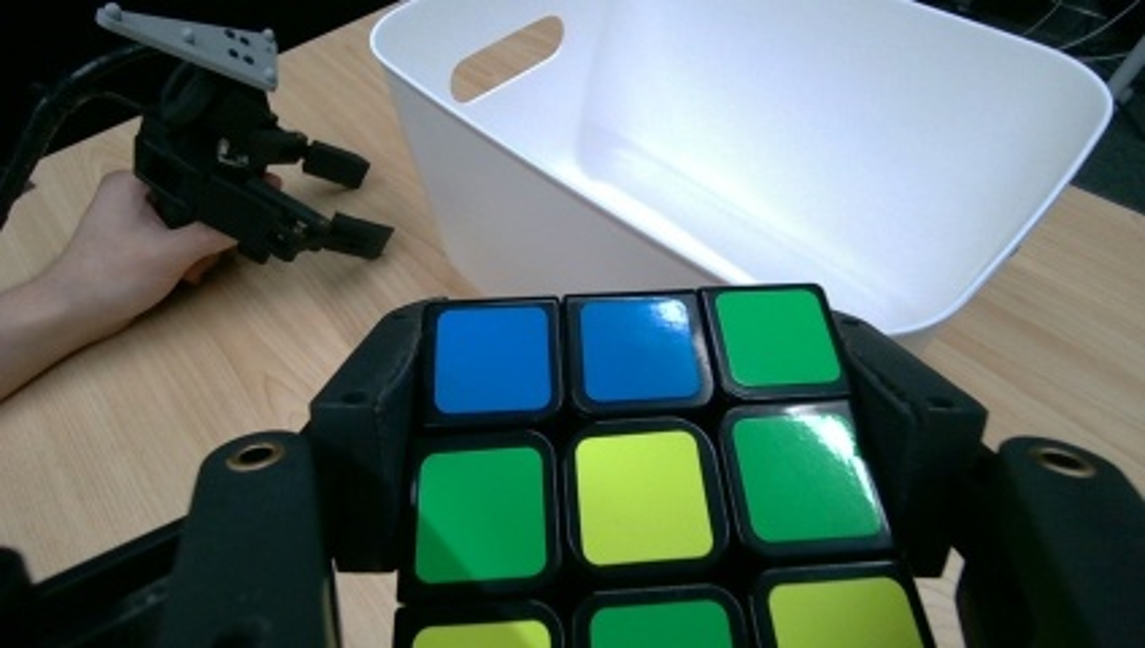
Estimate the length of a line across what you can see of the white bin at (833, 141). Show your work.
True size: about 25.5 cm
Opposite edges: (397, 109), (1056, 192)
Apparent size = sqrt((1056 - 397)^2 + (192 - 109)^2) = 664 px
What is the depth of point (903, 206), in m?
0.296
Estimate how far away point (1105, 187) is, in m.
1.304
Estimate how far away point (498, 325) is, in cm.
8.8
